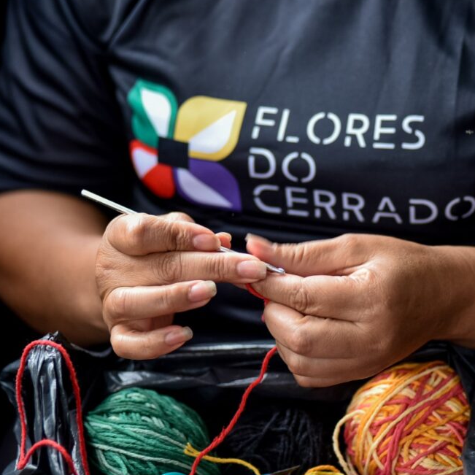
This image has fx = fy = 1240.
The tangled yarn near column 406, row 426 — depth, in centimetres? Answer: around 79.8 centimetres
